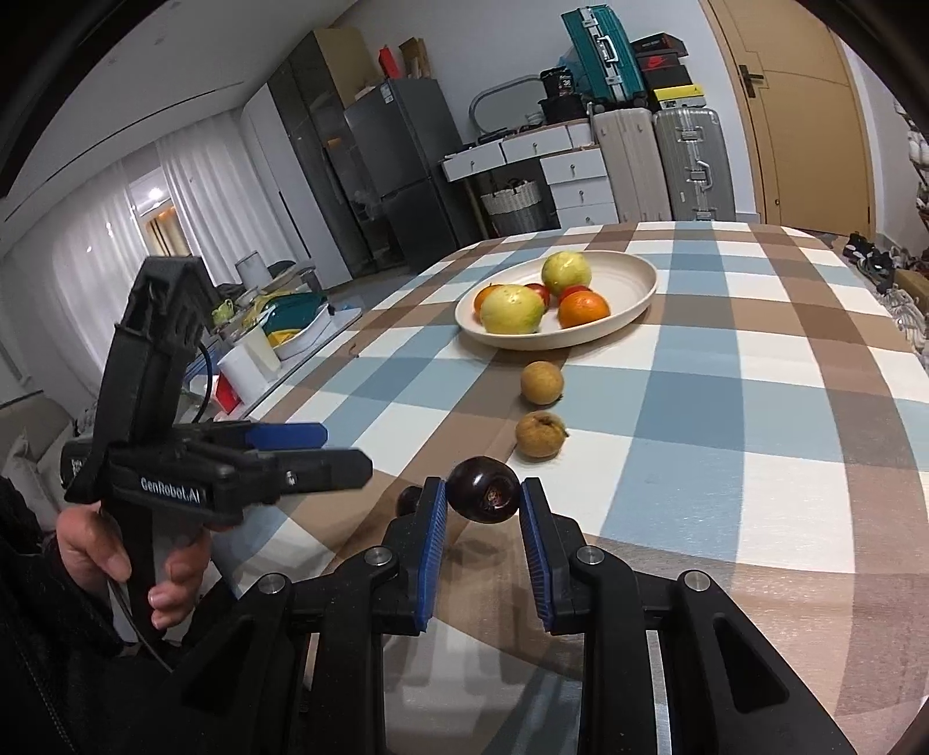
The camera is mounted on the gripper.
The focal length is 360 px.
Question: If I drew a straight line from the plate near (624, 279) to the refrigerator near (401, 124), how long would it be? No need to be exact. Tell me briefly.
Answer: That's roughly 220 centimeters.

Question: Can you estimate how wide the small brown fruit near (540, 431) actually is? No need to be exact. Tell me briefly.
Answer: Close to 3 centimeters.

Question: Distance of the refrigerator near (401, 124) from the lens? No need to be exact. Tell me briefly.
Answer: About 169 centimeters.

